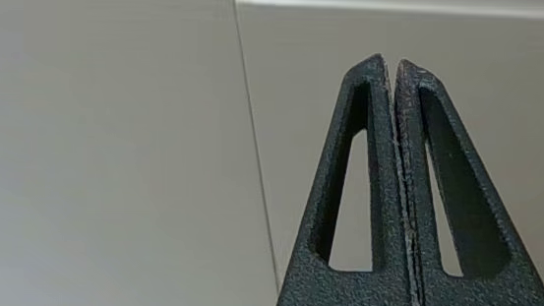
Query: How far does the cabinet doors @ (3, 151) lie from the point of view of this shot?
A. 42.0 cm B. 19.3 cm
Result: A
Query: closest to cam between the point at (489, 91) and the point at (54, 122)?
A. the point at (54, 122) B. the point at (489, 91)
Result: B
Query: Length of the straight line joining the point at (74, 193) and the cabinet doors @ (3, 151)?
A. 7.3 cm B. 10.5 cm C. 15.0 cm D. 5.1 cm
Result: D
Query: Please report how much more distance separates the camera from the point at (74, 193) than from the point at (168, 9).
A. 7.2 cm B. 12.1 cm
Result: B
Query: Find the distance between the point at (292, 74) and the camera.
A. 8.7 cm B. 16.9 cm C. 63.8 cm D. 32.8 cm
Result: D
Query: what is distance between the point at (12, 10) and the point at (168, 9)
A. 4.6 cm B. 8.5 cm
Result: B
